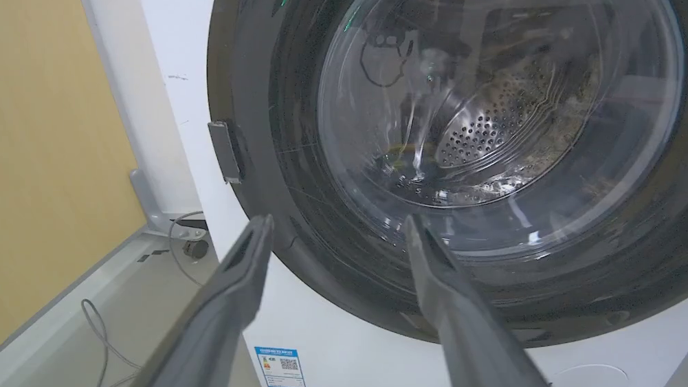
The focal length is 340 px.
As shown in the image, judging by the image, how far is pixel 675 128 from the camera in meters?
0.280

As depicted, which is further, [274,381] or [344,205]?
[274,381]

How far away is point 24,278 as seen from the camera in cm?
69.8

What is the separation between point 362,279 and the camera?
376 millimetres

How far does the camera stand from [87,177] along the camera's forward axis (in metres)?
0.840

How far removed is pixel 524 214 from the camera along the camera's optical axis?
14.46 inches

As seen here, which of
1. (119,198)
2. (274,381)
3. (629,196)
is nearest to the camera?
(629,196)

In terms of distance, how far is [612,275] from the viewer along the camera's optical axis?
1.057 ft

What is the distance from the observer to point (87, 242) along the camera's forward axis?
0.842 meters

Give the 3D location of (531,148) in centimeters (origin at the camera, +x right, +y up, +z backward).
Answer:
(19.9, 4.7, -35.6)

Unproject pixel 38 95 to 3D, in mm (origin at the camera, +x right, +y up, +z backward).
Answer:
(-673, 216, -721)

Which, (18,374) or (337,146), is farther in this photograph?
(18,374)

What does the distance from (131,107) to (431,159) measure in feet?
2.993

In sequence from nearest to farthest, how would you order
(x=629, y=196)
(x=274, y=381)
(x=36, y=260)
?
1. (x=629, y=196)
2. (x=274, y=381)
3. (x=36, y=260)

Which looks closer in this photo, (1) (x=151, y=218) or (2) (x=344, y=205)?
(2) (x=344, y=205)

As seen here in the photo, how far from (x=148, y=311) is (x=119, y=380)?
0.621 feet

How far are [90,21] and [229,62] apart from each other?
2.713 feet

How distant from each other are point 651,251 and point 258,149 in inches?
15.19

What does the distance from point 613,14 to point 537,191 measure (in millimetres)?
174

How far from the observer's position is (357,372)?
1.643 feet

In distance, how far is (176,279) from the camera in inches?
35.67

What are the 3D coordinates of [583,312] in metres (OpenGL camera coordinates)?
(0.248, -0.124, -0.336)

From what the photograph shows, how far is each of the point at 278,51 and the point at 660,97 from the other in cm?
33.8
